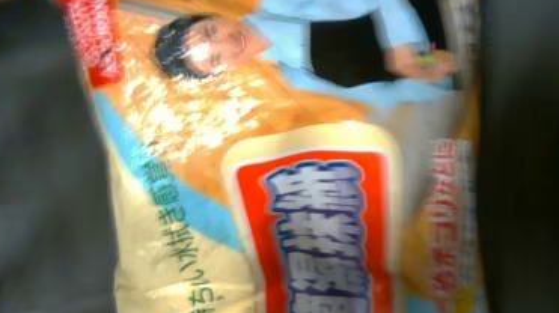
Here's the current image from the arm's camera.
Tell me the distance from the viewpoint to pixel [38, 89]. [inches] Roughly is fine. Leave out the unit.
7
distance from camera to pixel [98, 203]? [inches] Roughly is fine. Leave out the unit.
7
Report the depth value at pixel [82, 265]. [inches] Roughly is fine. Leave out the unit.
7
